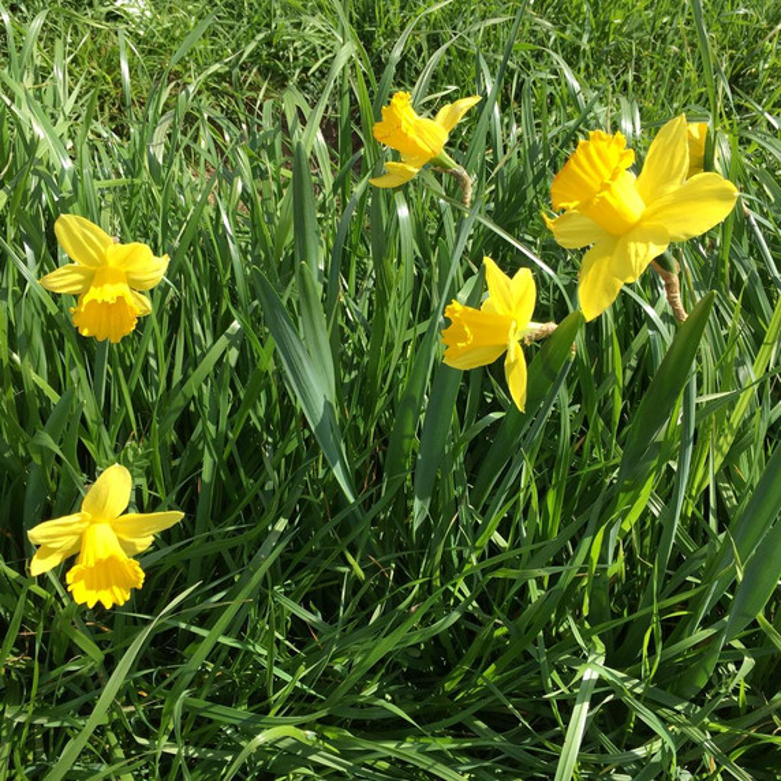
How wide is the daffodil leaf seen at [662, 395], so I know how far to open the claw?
About 1.5 centimeters
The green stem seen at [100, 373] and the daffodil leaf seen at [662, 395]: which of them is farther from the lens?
The green stem
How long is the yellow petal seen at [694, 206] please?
About 4.2 centimeters
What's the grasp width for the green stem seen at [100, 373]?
About 0.6 centimeters
